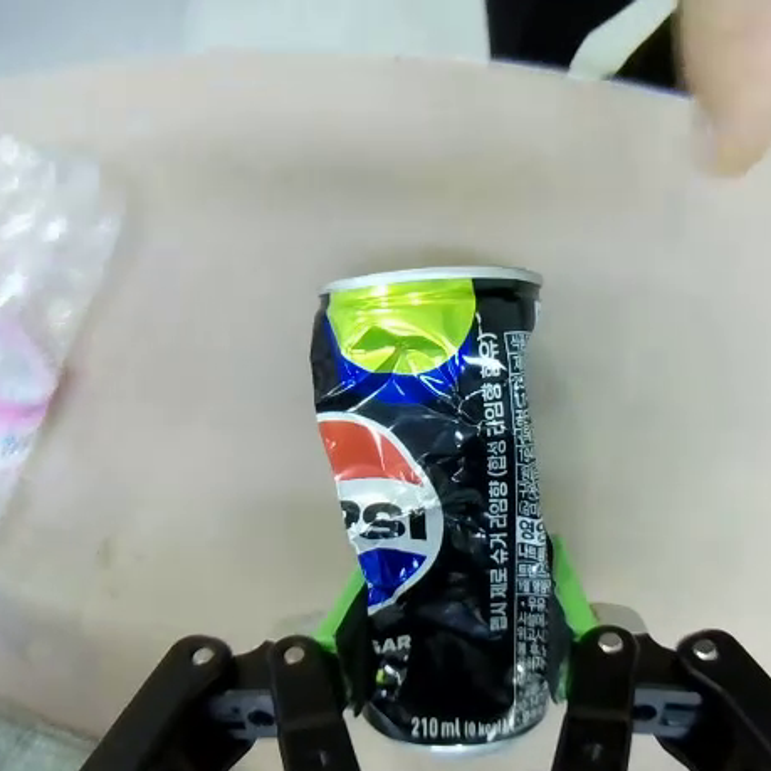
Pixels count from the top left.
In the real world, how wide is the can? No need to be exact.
4 cm
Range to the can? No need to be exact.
12 cm
